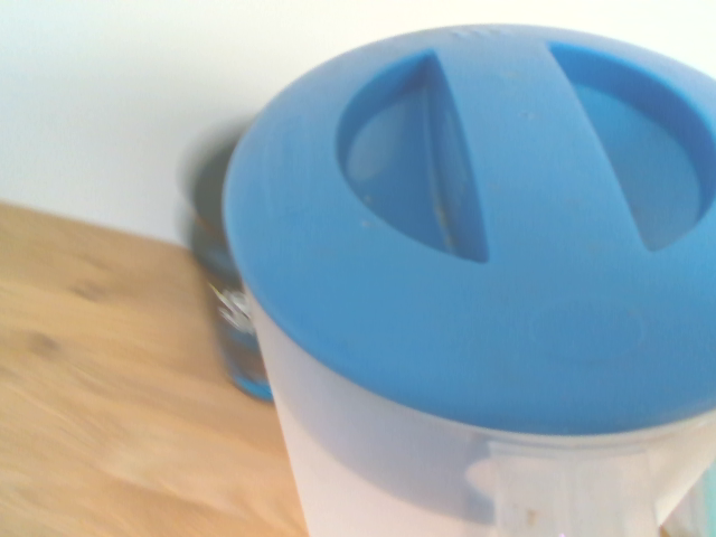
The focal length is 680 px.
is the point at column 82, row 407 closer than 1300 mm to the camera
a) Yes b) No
a

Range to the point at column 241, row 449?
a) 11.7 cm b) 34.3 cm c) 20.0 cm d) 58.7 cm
d

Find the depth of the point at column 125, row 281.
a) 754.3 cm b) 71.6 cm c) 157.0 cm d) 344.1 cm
b

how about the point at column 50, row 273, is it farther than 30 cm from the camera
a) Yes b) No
a

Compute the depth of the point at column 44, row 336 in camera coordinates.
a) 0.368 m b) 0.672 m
b

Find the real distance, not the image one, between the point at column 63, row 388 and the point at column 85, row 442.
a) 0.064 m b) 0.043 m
a

